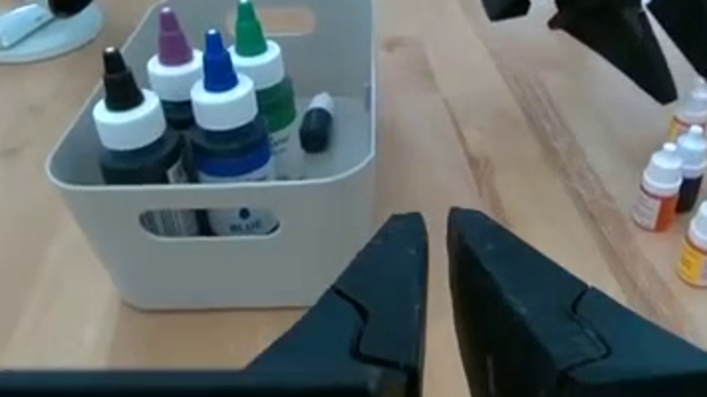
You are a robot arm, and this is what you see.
To move the view from the white cap at (130,130) over to the green bottle at (257,54), should the frame pan right or left? Format: JSON
=> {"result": "right"}
To shift the view from the green bottle at (257,54) toward the white cap at (130,130), should the camera pan left or right? Format: JSON
=> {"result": "left"}
